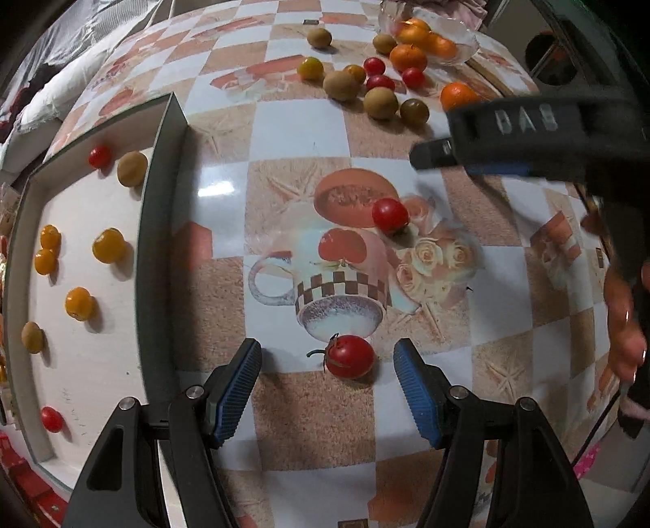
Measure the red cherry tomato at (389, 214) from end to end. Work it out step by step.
Actual size ≈ 2.0 cm
Opposite edges: (380, 199), (399, 231)
Size in the image = √((399 - 380)² + (231 - 199)²) = 37 px
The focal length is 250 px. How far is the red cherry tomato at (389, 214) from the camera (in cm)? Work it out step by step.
Distance = focal length × actual size / size in the image = 250 × 2.0 / 37 = 13.5 cm
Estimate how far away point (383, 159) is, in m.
0.153
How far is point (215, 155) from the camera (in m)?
0.144
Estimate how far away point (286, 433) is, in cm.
11.6
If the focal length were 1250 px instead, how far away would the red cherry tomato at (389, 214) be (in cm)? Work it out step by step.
Distance = focal length × actual size / size in the image = 1250 × 2.0 / 37 = 67.6 cm
